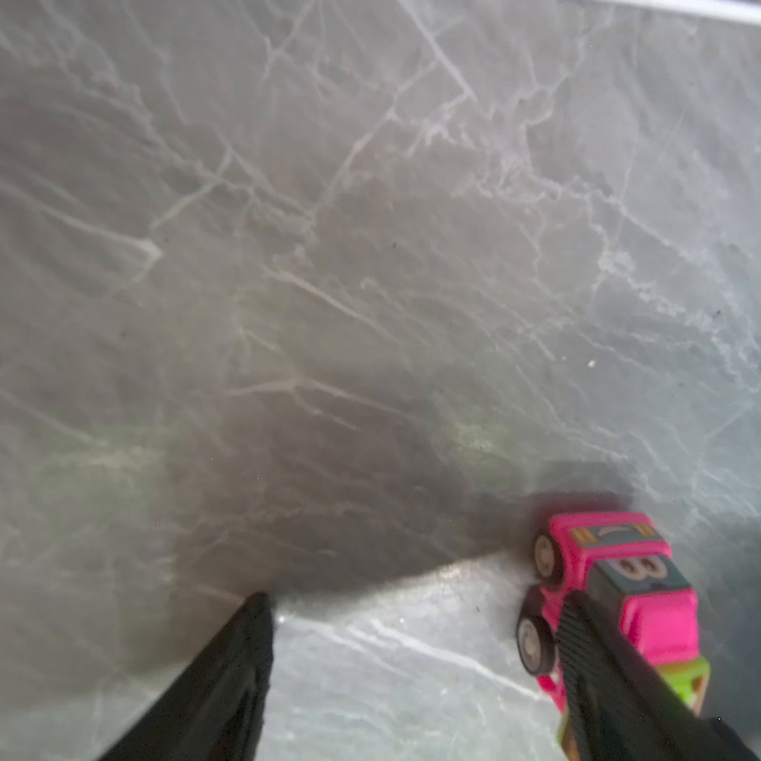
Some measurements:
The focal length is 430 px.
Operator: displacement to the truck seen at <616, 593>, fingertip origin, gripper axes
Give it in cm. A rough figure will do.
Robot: right: 4, then up: 1, then forward: 0
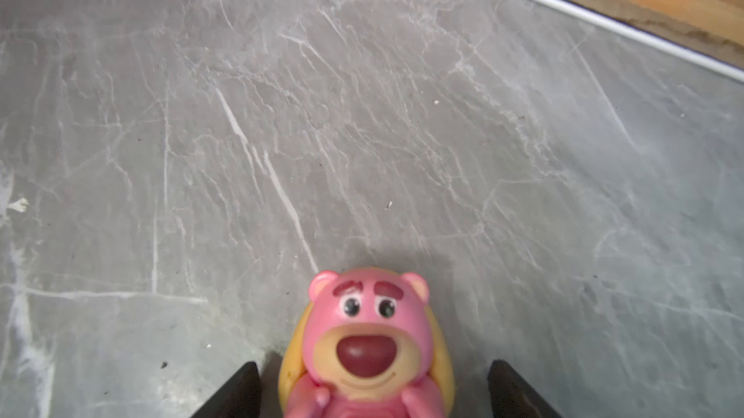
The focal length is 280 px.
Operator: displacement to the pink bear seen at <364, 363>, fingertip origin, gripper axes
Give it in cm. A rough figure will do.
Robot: left: 0, then up: 2, then back: 1
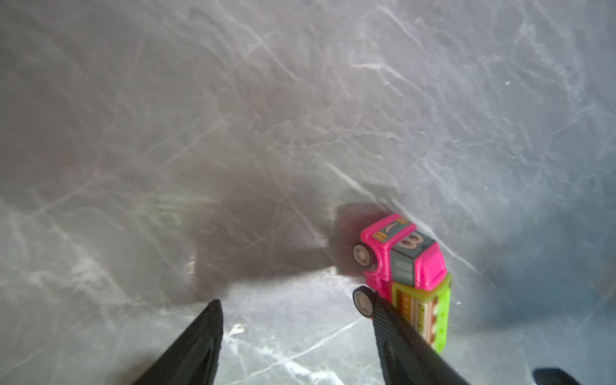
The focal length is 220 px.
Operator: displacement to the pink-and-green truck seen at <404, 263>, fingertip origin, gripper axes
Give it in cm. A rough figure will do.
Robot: right: 4, then up: 2, then forward: 0
